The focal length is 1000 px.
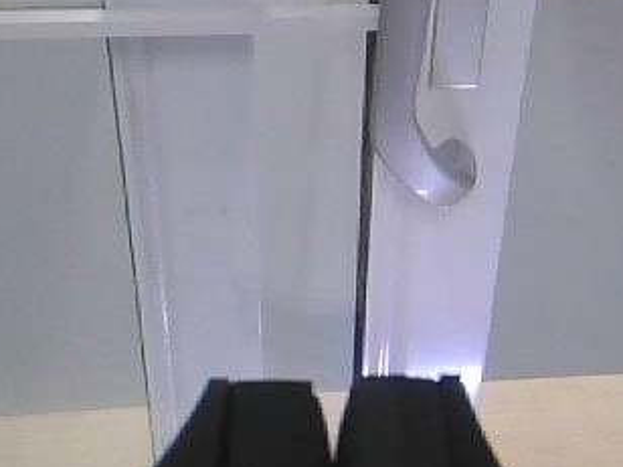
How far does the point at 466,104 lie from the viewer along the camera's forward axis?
0.510 m

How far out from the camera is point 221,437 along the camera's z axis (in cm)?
10.3

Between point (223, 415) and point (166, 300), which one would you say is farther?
point (166, 300)

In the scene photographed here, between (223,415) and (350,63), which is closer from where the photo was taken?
(223,415)

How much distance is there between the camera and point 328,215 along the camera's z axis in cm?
56.5

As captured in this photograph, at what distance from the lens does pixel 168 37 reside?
1.637ft

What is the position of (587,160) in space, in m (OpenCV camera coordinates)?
(0.547, -0.145, 1.964)

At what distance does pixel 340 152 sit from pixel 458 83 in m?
0.077

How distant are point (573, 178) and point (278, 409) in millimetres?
1882

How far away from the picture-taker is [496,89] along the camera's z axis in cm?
50.7

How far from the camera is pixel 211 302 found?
23.33 inches

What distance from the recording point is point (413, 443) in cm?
9.9

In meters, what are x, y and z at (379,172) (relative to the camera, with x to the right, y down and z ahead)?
(0.037, -0.033, 0.540)

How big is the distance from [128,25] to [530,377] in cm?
110.6

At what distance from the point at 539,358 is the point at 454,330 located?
3.071ft

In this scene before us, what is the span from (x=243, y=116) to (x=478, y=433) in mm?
433

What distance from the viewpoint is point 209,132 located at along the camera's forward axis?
530 mm

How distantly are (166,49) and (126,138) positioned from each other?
5.8 cm

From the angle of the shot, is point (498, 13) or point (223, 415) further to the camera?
point (498, 13)

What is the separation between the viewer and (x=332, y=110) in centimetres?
52.6

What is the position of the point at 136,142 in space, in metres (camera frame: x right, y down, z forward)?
(-0.094, -0.049, 0.532)
